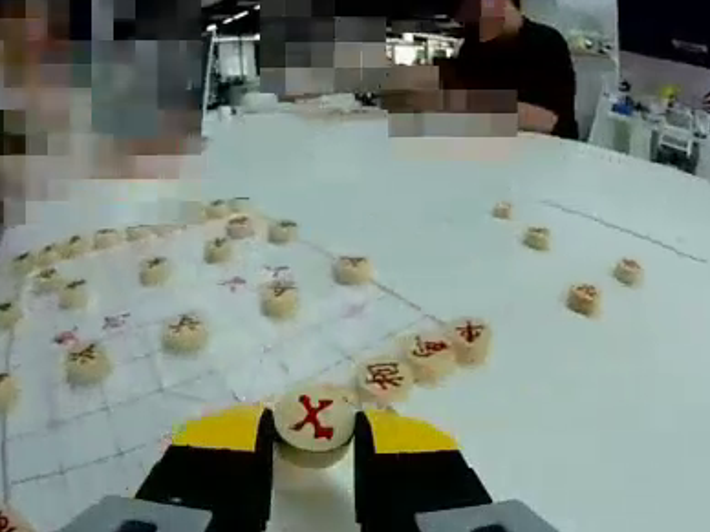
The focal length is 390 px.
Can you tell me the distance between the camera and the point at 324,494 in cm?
12.6

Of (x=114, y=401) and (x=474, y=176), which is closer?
(x=114, y=401)

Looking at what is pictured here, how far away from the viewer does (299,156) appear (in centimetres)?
62.4

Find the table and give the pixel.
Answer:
(705, 410)

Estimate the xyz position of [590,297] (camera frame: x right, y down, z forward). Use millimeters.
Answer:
(157, 24, 222)

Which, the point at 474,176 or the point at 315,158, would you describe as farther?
the point at 315,158

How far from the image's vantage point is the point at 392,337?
212mm

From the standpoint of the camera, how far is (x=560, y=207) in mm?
405

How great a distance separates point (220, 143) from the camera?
0.77 metres

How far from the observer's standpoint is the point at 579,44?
9.819ft

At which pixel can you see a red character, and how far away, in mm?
[313,415], 113 mm

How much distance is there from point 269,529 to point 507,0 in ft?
4.28

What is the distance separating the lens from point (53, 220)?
1.199ft

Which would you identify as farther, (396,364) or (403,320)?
(403,320)

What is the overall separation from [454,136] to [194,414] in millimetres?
920

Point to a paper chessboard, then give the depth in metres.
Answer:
(138, 401), 0.156 metres

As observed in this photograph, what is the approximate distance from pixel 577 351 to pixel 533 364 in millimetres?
33

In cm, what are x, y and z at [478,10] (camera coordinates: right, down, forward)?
(39.4, -74.4, 92.4)

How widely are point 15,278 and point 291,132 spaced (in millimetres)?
719

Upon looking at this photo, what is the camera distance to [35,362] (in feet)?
0.54
